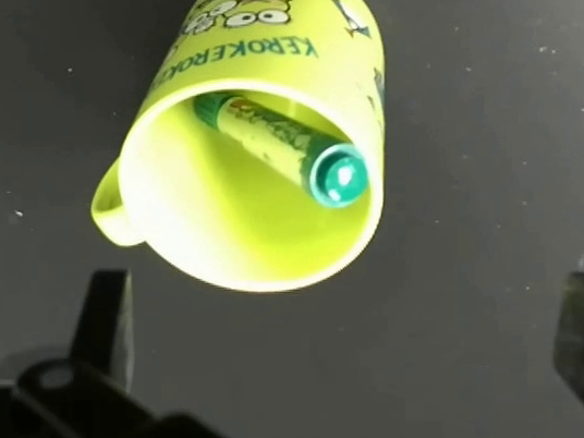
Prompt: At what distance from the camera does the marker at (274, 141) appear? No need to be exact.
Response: 263 mm

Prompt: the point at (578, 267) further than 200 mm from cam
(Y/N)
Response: Y

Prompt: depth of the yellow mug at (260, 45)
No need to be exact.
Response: 253 mm

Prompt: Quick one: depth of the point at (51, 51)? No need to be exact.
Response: 344 mm

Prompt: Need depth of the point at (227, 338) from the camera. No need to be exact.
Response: 452 mm

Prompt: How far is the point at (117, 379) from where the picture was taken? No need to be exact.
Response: 129 mm

